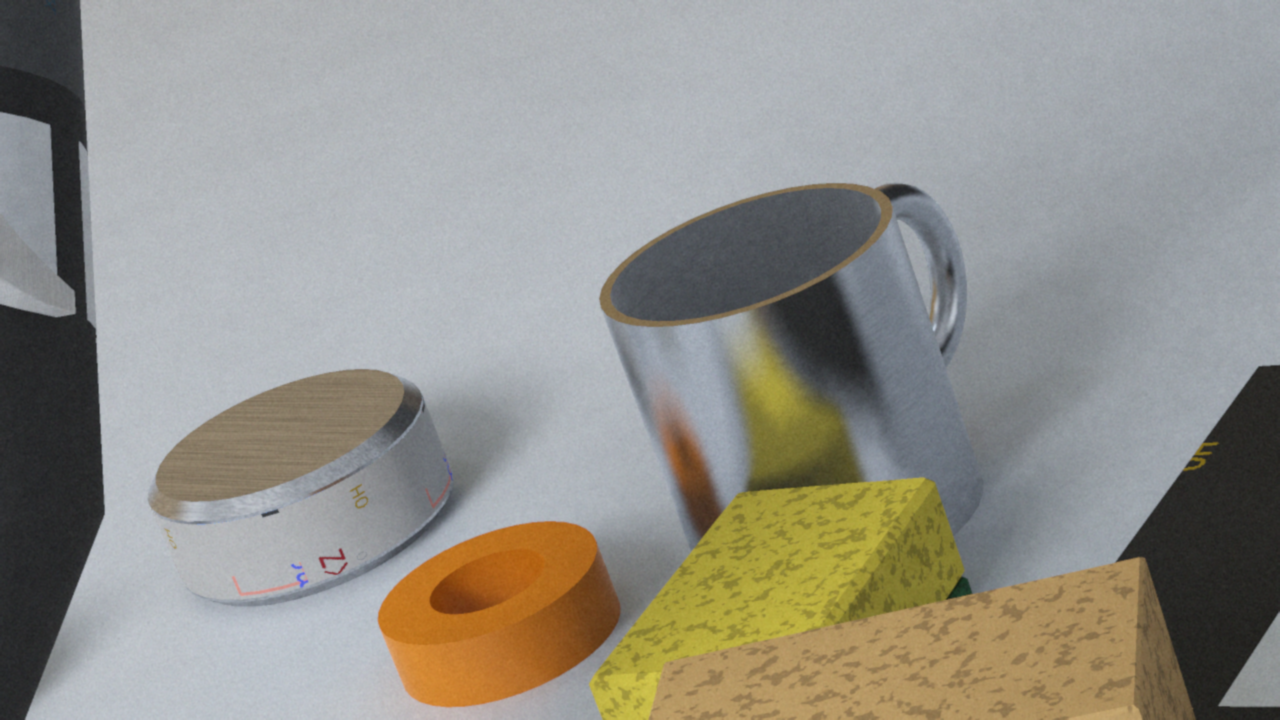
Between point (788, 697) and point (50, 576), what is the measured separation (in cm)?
14.3

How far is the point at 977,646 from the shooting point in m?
0.631

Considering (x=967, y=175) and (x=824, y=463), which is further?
(x=967, y=175)

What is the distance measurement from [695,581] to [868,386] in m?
0.071

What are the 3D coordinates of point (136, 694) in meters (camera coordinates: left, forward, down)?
(0.140, 0.948, 0.093)

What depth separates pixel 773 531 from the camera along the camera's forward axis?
0.825 metres

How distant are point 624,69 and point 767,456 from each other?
0.491m

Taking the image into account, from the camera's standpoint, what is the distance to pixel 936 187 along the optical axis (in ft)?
3.593

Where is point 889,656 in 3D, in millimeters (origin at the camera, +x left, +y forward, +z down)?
(-47, 639, 55)

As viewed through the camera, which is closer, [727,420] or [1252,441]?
[1252,441]

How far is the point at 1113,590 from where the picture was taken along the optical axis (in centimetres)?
63.3

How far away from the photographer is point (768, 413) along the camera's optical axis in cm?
84.3

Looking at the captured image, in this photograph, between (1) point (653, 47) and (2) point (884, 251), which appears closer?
(2) point (884, 251)

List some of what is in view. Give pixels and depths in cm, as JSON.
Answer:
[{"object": "mug", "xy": [799, 352], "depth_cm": 83.7}]

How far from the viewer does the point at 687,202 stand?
3.805ft

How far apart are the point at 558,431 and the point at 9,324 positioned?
38.3cm

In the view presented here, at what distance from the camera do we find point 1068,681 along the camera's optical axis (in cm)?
60.9

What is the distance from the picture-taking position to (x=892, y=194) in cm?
90.4
